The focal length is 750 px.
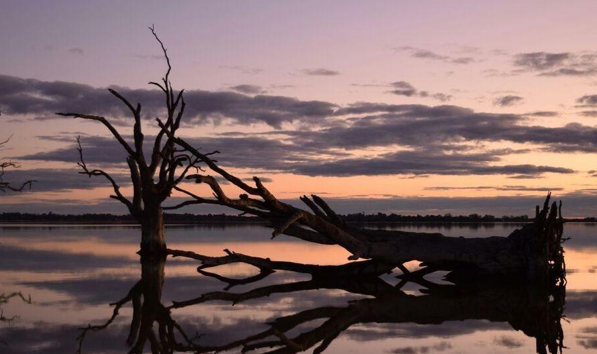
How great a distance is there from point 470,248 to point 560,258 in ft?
6.56

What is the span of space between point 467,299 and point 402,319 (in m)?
3.21

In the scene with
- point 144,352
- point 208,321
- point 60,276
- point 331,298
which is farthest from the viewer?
point 60,276

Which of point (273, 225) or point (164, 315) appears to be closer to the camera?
point (164, 315)

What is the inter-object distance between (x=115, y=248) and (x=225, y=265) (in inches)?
359

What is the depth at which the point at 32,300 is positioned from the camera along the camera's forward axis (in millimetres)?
13413

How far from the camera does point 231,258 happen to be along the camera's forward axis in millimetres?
17310

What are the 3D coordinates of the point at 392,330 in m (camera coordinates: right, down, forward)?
(1.31, 2.15, 10.55)

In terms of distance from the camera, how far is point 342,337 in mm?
9833

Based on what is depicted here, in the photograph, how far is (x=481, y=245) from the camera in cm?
1796

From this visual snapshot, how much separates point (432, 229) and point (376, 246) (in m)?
50.6

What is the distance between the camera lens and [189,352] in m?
8.71

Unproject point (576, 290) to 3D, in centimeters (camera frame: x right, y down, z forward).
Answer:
(585, 239, 1598)

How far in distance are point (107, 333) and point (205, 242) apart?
25271 millimetres

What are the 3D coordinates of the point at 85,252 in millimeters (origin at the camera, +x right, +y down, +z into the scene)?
(-7924, 2826, 27582)

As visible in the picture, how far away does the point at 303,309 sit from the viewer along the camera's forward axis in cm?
1262

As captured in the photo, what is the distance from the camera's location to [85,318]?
37.0 feet

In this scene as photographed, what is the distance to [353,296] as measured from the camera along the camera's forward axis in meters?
14.8

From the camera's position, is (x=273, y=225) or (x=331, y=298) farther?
(x=273, y=225)

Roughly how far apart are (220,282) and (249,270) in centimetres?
387

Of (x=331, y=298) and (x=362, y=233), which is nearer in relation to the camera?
(x=331, y=298)

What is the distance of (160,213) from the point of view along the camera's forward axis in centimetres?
2565

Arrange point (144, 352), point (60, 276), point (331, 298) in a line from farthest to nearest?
1. point (60, 276)
2. point (331, 298)
3. point (144, 352)
